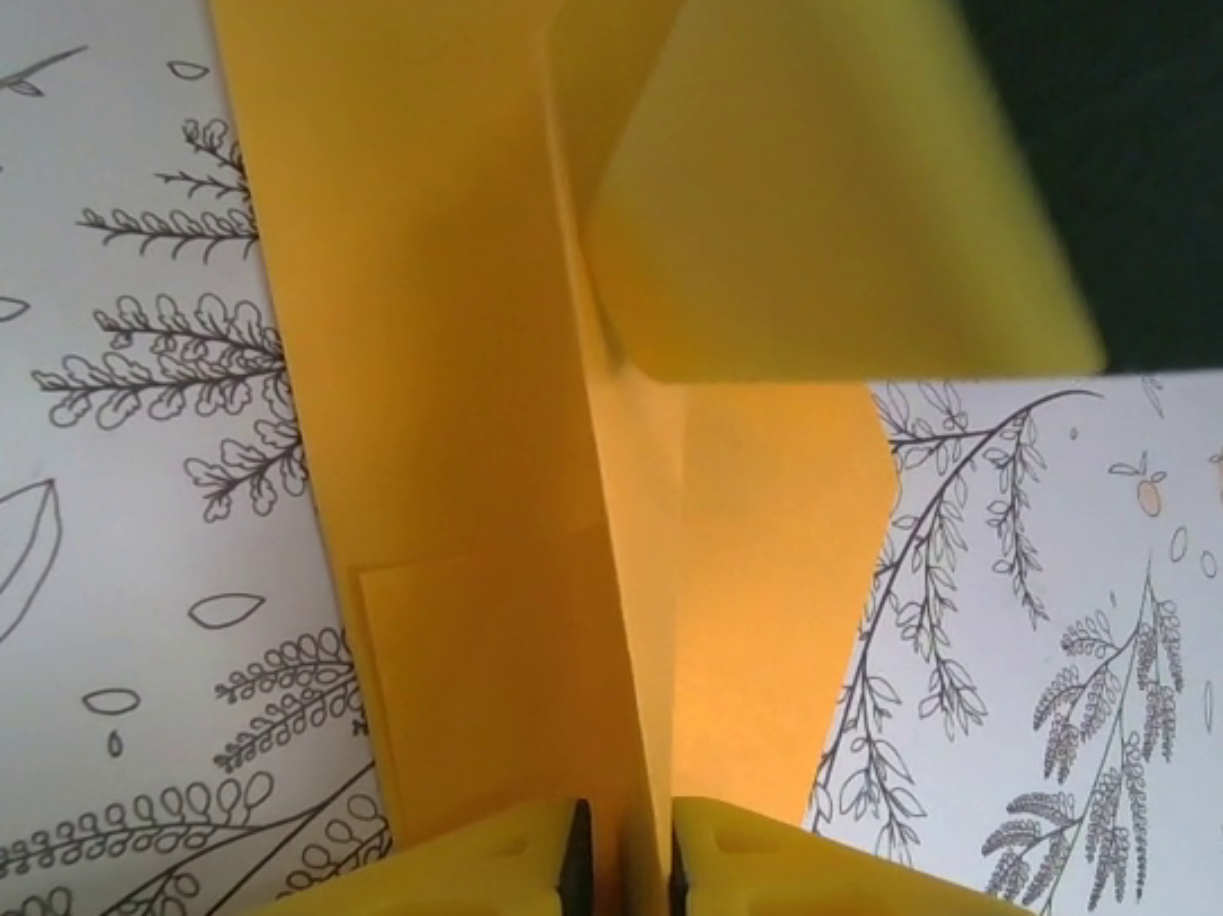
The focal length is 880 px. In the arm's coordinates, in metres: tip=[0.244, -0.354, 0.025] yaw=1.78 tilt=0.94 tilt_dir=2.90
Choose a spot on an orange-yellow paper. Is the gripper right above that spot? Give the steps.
Orange-yellow paper: pixel (443, 423)
Going straight down, the gripper lands at: (624, 835)
Offset right in the picture: about -0.021 m
Offset up in the picture: about 0.045 m
Picture right, in the arm's axes = (cos(yaw), sin(yaw)) = (cos(1.78), sin(1.78)) = (-0.208, 0.978)
Picture up, in the arm's axes = (-sin(yaw), cos(yaw)) = (-0.978, -0.208)
Move = offset right * picture right + offset up * picture up = -0.021 * (-0.208, 0.978) + 0.045 * (-0.978, -0.208) = (-0.040, -0.030) m
New position = tip + move = (0.244, -0.354) + (-0.040, -0.030) = (0.204, -0.384) m
Length of the move = sqrt((-0.040)^2 + (-0.030)^2) = 0.050 m
Lined up (within 0.02 m)? 0.050 >= 0.02, so no
